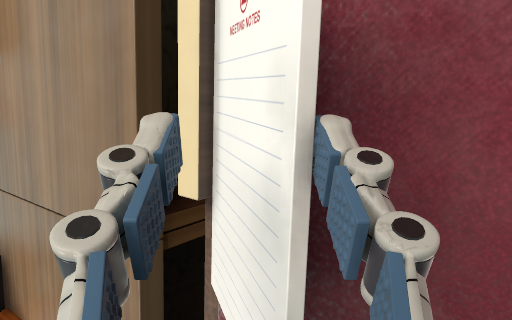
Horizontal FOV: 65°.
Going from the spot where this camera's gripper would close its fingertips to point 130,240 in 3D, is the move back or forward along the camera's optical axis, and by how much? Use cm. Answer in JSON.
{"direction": "back", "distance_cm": 3.9}

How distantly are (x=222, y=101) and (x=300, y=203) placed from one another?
12.4cm

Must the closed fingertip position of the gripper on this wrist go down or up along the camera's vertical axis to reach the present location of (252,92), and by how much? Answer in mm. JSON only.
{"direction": "up", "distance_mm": 34}

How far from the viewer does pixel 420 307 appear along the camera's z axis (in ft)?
0.26

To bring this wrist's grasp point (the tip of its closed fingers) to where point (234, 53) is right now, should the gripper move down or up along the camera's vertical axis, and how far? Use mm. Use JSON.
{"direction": "up", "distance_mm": 61}

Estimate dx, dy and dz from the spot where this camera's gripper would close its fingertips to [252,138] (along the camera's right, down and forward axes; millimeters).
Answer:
(2, -12, 53)

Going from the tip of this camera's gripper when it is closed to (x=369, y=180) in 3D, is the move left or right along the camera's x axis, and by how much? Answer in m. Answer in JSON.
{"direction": "right", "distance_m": 0.036}

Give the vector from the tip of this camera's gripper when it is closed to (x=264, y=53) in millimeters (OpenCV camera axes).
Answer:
(7, -48, 34)

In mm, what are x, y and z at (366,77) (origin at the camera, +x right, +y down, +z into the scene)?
(61, -45, 219)

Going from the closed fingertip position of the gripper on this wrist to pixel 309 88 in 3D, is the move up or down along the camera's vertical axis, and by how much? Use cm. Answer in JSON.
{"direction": "up", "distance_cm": 2.7}

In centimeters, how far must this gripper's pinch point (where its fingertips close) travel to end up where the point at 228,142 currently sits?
10.3

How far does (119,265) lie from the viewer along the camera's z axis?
3.85 inches

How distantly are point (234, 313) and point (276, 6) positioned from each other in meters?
0.17

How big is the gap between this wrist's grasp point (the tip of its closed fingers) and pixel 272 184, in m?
0.03

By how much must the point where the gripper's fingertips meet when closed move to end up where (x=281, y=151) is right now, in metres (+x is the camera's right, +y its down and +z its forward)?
(0.013, -0.005, 0.017)

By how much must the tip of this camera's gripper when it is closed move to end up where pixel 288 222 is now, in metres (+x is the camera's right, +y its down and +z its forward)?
(0.016, 0.022, 0.011)

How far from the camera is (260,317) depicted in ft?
0.61

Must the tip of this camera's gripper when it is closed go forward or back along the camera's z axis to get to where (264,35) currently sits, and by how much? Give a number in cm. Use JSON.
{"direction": "forward", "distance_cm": 3.3}

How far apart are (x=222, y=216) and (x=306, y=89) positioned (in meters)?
0.14

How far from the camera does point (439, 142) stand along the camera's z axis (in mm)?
201
